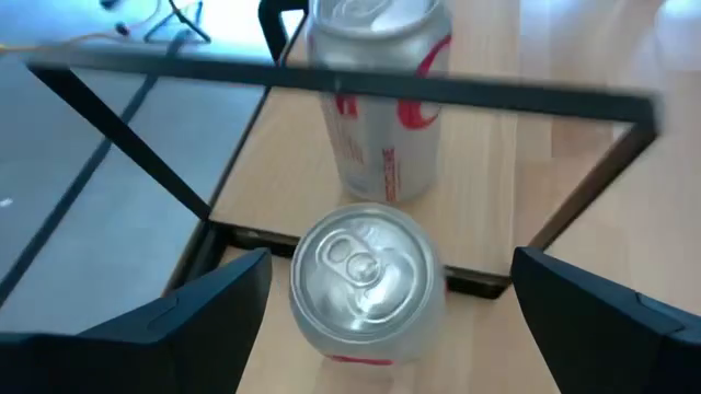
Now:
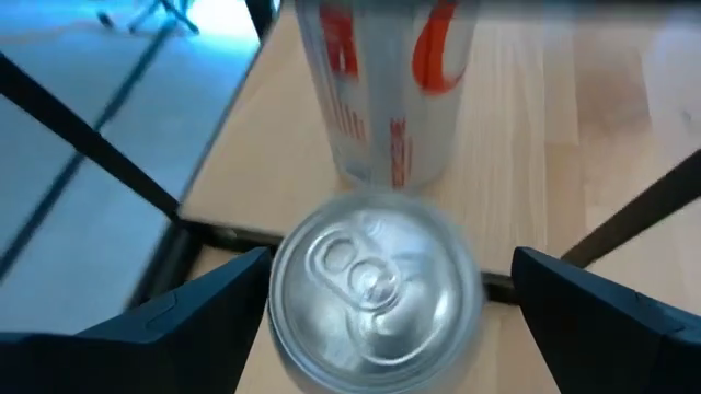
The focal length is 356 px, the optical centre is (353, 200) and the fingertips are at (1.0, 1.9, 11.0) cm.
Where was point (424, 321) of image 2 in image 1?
[398, 293]
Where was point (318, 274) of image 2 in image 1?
[324, 263]
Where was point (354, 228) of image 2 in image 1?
[350, 231]
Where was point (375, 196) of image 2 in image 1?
[366, 209]
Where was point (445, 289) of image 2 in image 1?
[414, 273]
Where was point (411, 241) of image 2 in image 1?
[391, 240]
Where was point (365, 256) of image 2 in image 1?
[357, 251]
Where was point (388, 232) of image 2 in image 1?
[374, 234]
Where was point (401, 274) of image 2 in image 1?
[383, 263]
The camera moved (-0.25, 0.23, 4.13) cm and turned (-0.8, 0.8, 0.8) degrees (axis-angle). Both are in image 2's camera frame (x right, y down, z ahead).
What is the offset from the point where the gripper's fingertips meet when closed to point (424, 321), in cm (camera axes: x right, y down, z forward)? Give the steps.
Match in image 1: (398, 293)
Lens distortion: small
Corrected for the turn = (398, 293) rotated by (0.8, -0.8, -0.8) degrees = (394, 287)
Disparity in y = 287 - 321 = -34 px
Pixels from centre = 287 - 200 = 87 px
Depth = (focal length * move down - pixels from centre * move ahead) / disparity = (356 * 0.23 - 87 * 4.13) / (-34) = (81.88 - 359.31) / (-34) = -277.43 / (-34) = 8.2 cm
Right of the camera = (x - centre x) * depth / focal length = (424 - 353) * 8.2 / 356 = 1.6 cm
Down from the camera = (y - centre y) * depth / focal length = (321 - 200) * 8.2 / 356 = 2.8 cm
From the fingertips = (right, down, depth) - fingertips = (1.6, 2.8, 8.2) - (1.0, 1.9, 11.0) = (0.6, 0.9, -2.8) cm
Between the fingers? maybe
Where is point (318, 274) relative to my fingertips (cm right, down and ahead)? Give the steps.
Match in image 1: (324, 263)
Lens distortion: small
Corrected for the turn = (324, 263) rotated by (0.8, -0.8, -0.8) degrees = (320, 258)
Disparity in y = 258 - 274 = -16 px
Pixels from centre = 258 - 200 = 58 px
Depth = (focal length * move down - pixels from centre * move ahead) / disparity = (356 * 0.23 - 58 * 4.13) / (-16) = (81.88 - 239.54) / (-16) = -157.66 / (-16) = 9.9 cm
Right of the camera = (x - centre x) * depth / focal length = (318 - 353) * 9.9 / 356 = -1.0 cm
Down from the camera = (y - centre y) * depth / focal length = (274 - 200) * 9.9 / 356 = 2.1 cm
From the fingertips = (right, down, depth) - fingertips = (-1.0, 2.1, 9.9) - (1.0, 1.9, 11.0) = (-2.0, 0.2, -1.1) cm
Between the fingers? yes
